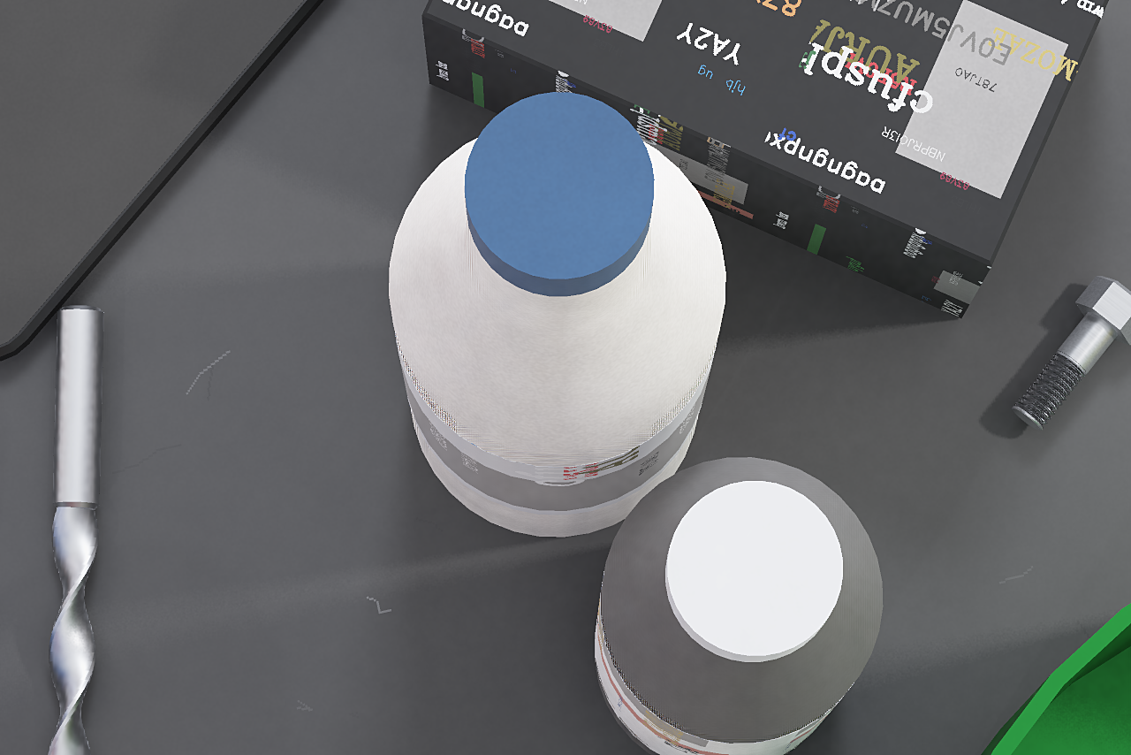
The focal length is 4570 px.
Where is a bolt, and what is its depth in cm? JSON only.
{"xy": [1079, 349], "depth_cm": 93.9}
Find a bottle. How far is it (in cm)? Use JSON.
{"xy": [735, 610], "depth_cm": 77.7}
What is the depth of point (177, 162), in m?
0.947
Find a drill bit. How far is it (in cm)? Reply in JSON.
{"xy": [75, 513], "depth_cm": 93.6}
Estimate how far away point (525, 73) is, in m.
0.903
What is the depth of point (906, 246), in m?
0.903
